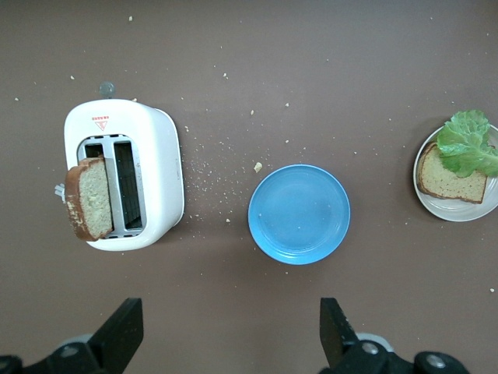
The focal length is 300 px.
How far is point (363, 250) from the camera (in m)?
0.620
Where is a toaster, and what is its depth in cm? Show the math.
Pixel: (128, 132)
Opposite edges: (116, 99), (133, 249)
Span in the image = sqrt((133 - 116)**2 + (249 - 99)**2) = 151 px
Actual span ~ 21.4 cm
Depth = focal length * actual span / span in the image = 300 * 21.4 / 151 = 42.5 cm
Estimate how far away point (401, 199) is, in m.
0.607
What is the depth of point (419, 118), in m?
0.587
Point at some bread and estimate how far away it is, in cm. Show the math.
Pixel: (87, 187)
Opposite edges: (82, 160), (92, 240)
Span in the image = sqrt((92 - 82)**2 + (240 - 160)**2) = 81 px
Actual span ~ 10.6 cm
Depth = focal length * actual span / span in the image = 300 * 10.6 / 81 = 39.3 cm
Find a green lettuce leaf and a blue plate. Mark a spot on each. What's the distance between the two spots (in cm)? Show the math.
Green lettuce leaf: pixel (464, 147), depth ~ 54.6 cm
Blue plate: pixel (299, 212), depth ~ 60.1 cm
Difference in the image plane ~ 31.7 cm
Depth difference = 60.1 - 54.6 = 5.5 cm
Straight-line distance = sqrt(difference in the image plane**2 + depth difference**2) = sqrt(31.7**2 + 5.5**2) = 32.2 cm
